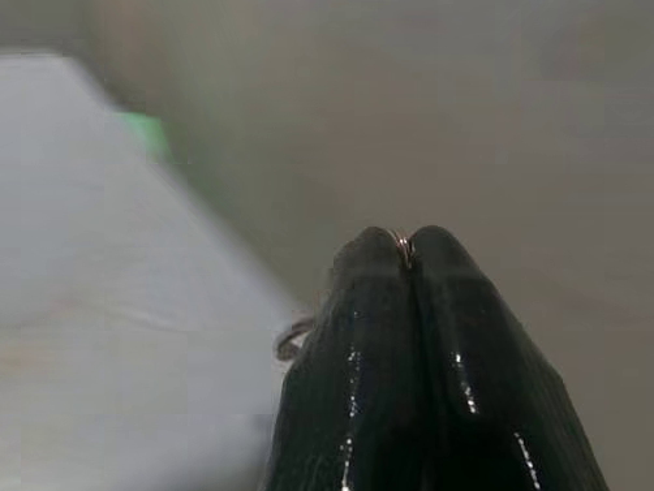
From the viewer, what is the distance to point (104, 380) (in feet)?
0.724

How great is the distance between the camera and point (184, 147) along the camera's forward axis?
38.25 inches

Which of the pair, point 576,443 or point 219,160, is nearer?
point 576,443

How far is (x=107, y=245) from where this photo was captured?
1.033 feet

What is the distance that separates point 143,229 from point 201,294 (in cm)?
8.7

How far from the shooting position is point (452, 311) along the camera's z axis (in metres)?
0.067

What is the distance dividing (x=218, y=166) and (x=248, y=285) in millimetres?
637

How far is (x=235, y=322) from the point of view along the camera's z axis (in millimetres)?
252

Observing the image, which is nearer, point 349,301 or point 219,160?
point 349,301

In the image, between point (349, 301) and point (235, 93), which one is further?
point (235, 93)

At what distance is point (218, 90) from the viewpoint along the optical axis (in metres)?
0.840

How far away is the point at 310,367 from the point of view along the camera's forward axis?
0.206 ft

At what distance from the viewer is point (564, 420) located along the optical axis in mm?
60

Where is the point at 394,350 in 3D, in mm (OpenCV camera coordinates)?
(8, 12, 63)

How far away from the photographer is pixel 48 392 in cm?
21.5

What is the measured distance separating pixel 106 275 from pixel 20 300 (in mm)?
40

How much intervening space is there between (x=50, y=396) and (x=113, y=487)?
2.15 inches

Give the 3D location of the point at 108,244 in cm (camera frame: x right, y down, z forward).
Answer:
(-12.7, -0.1, 31.6)

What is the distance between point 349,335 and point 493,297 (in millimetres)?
21

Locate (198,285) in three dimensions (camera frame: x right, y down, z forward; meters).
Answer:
(-0.066, 0.020, 0.278)
